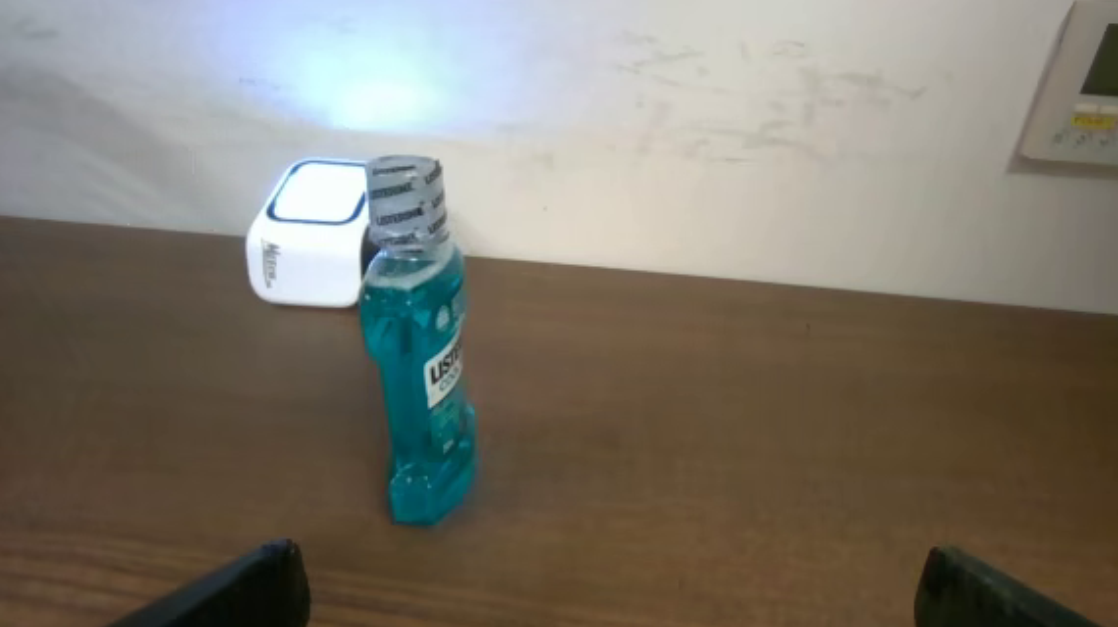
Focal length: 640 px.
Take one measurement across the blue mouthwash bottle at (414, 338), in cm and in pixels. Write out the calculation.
Physical span ≈ 17.6 cm
Opposite edges: (403, 158), (427, 523)
Apparent span = √((427 − 403)² + (523 − 158)²) = 366 px
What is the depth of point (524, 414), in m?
0.415
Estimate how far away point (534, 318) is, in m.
0.533
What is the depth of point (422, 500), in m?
0.315
